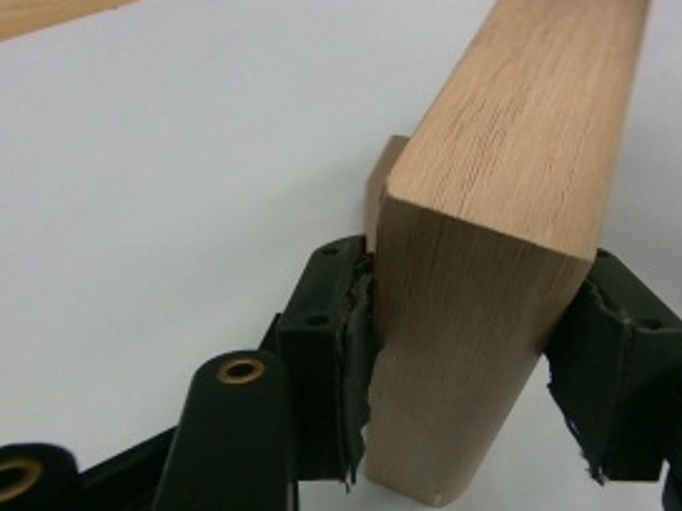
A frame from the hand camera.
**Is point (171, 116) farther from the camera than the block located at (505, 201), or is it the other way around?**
Point (171, 116) is the farther one.

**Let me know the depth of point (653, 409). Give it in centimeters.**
6.1 cm.

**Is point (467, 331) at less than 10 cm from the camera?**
yes

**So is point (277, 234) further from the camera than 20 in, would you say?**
no

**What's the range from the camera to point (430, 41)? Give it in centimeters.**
Estimated at 31.6 cm.

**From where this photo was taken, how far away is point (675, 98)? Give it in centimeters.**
Approximately 27.7 cm.

